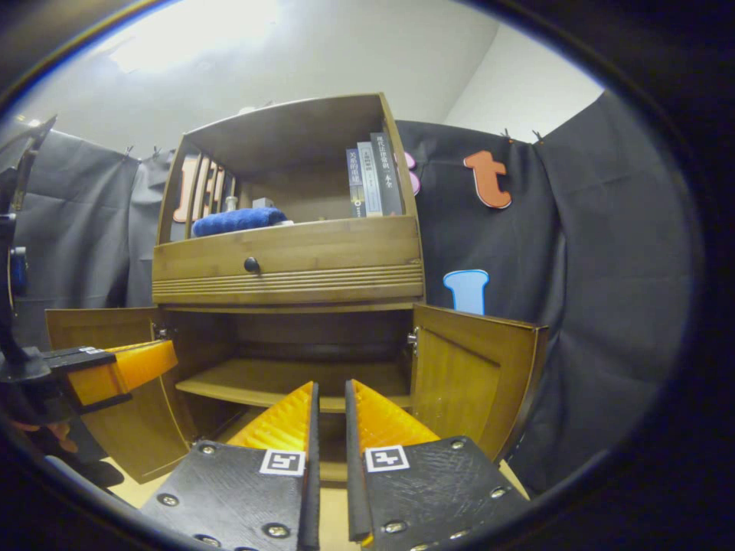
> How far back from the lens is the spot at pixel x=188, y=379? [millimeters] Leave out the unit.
419
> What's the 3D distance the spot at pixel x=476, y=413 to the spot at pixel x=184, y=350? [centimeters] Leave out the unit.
58.6
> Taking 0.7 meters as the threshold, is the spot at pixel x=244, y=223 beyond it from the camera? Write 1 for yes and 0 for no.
0
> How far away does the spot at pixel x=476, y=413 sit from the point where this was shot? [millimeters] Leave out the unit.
167
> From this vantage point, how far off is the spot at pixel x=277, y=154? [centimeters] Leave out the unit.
68.4
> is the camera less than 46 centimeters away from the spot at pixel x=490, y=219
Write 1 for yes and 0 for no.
0
